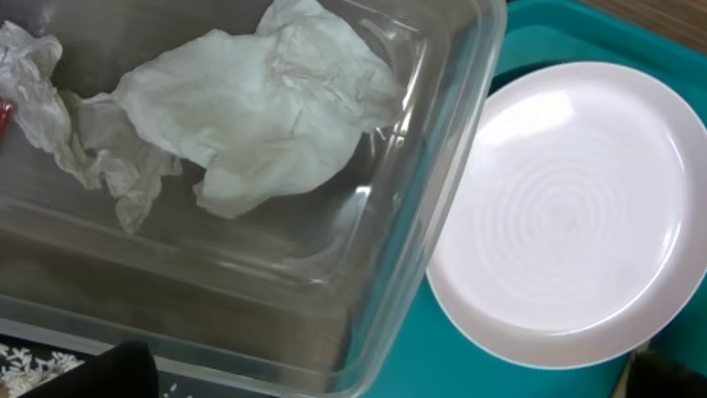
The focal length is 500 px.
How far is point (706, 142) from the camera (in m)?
0.291
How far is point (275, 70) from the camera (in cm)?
24.6
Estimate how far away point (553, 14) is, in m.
0.275
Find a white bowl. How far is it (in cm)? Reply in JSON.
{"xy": [572, 255], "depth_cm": 31.3}
